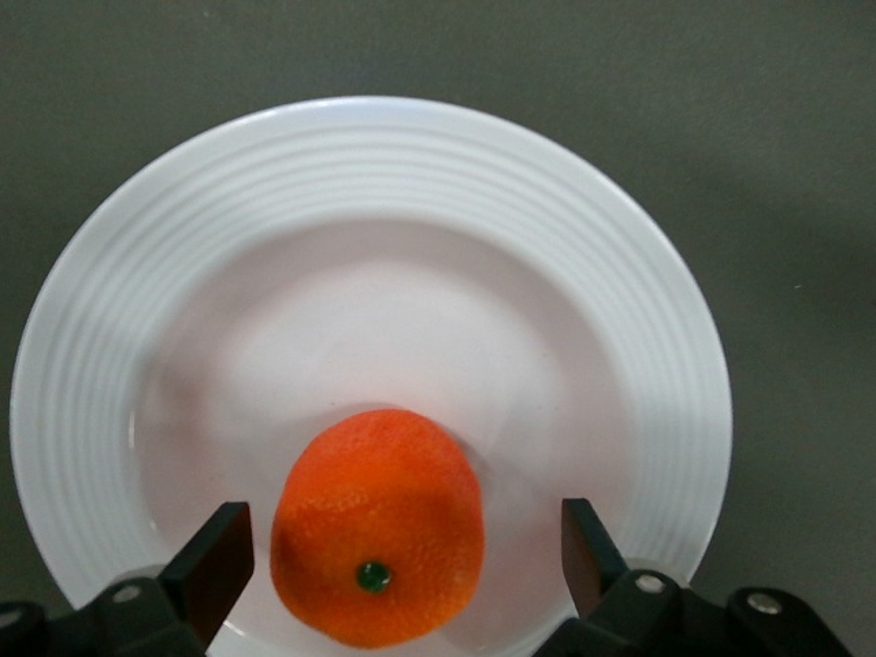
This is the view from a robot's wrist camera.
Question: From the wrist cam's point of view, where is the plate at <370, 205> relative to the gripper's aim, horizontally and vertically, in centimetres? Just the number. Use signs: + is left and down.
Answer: [1.0, -10.0]

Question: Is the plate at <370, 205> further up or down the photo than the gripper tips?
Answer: up

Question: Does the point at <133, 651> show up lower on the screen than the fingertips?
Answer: yes

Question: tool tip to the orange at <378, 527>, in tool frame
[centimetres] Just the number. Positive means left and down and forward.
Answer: [0.6, -1.4, -2.5]

